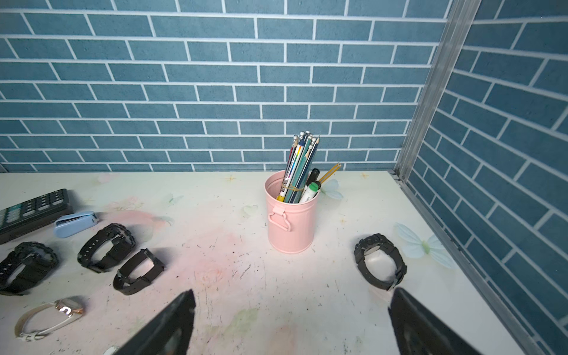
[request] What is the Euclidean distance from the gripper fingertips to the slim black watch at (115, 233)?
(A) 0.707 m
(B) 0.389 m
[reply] (B) 0.389 m
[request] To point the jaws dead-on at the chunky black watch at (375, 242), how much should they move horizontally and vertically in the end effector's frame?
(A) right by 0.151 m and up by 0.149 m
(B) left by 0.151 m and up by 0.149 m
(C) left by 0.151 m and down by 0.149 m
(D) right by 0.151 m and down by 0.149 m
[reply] (D) right by 0.151 m and down by 0.149 m
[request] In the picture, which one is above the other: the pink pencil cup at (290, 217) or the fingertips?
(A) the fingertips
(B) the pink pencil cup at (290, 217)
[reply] (B) the pink pencil cup at (290, 217)
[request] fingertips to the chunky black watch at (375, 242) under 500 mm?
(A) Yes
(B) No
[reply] (A) Yes
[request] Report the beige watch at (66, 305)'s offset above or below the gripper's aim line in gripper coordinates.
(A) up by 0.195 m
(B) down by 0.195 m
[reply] (B) down by 0.195 m
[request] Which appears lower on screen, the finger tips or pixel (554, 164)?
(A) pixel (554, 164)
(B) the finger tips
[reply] (B) the finger tips
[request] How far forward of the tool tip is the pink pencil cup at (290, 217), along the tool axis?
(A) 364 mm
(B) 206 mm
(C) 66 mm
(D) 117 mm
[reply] (B) 206 mm
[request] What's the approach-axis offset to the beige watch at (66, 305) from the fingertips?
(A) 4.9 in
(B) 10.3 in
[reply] (A) 4.9 in
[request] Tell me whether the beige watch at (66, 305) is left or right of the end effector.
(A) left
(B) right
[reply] (A) left
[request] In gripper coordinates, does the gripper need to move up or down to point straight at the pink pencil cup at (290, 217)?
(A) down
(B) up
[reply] (A) down
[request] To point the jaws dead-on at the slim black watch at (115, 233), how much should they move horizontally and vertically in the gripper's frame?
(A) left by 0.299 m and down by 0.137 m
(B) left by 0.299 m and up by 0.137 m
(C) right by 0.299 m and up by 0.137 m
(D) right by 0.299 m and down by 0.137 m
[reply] (A) left by 0.299 m and down by 0.137 m
